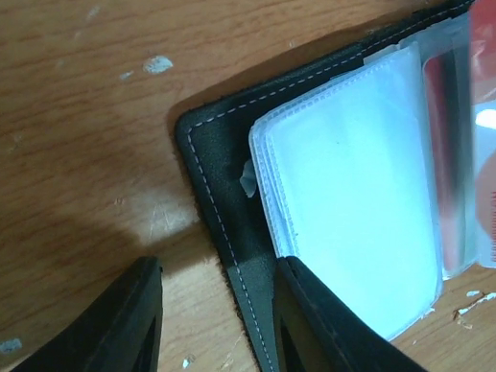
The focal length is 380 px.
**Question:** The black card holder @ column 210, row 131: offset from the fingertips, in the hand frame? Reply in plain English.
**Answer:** I can touch the black card holder with my fingertips by moving 0.2 cm to the left, 3.5 cm up and 1.4 cm forward.

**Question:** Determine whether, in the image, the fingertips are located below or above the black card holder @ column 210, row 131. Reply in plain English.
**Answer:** In the image, the fingertips are below the black card holder @ column 210, row 131.

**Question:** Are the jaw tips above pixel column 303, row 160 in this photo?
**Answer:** No.

